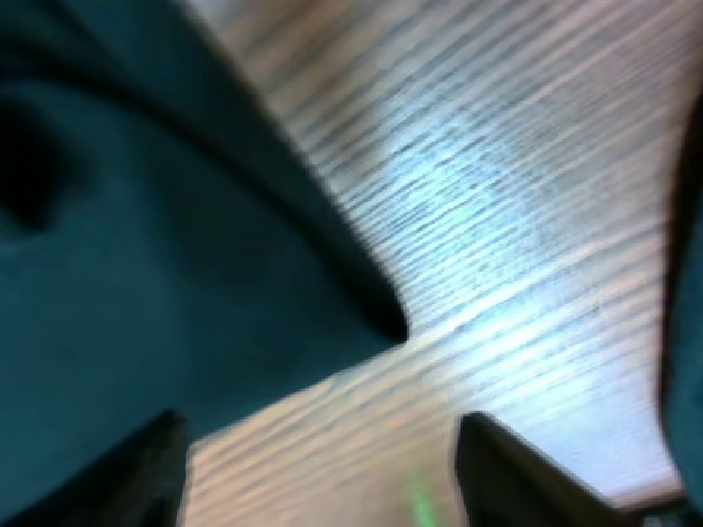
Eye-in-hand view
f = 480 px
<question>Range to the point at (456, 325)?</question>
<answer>The point at (456, 325) sits about 15.6cm away.</answer>
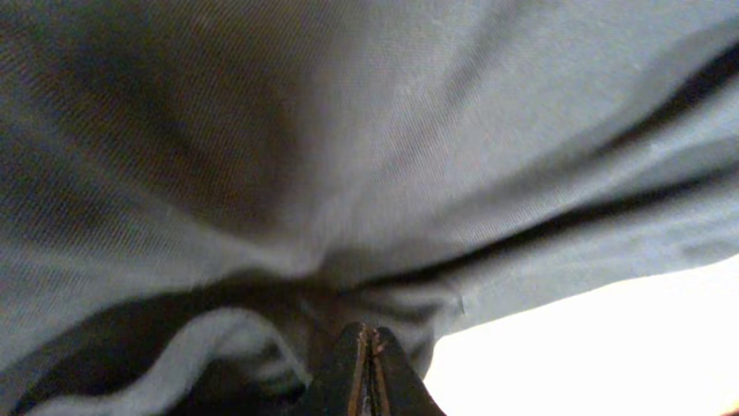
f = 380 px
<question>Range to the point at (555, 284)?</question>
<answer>The point at (555, 284) sits about 18.4cm away.</answer>
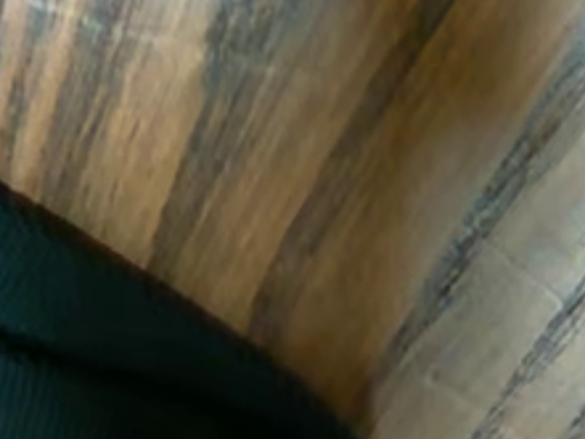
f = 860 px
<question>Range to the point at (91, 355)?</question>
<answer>The point at (91, 355) sits about 8.1cm away.</answer>
